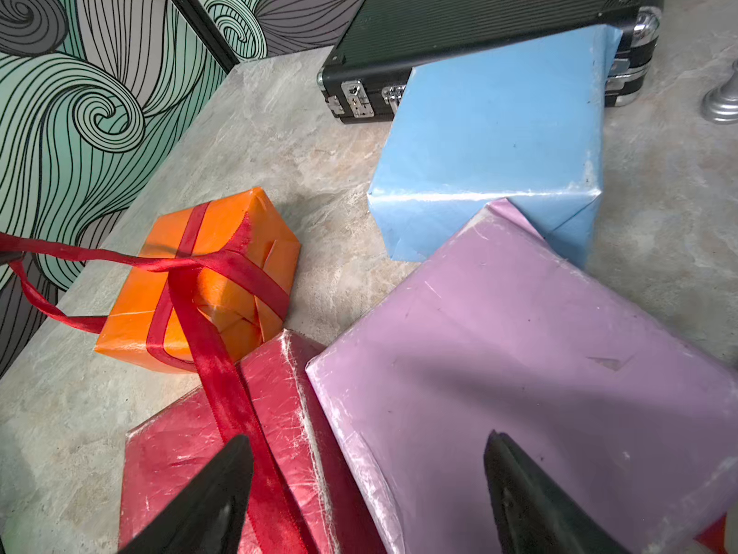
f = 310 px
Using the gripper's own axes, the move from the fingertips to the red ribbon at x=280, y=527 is 0.037m to the left, 0.070m down and 0.015m forward.
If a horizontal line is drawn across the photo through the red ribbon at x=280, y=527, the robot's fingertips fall above it.
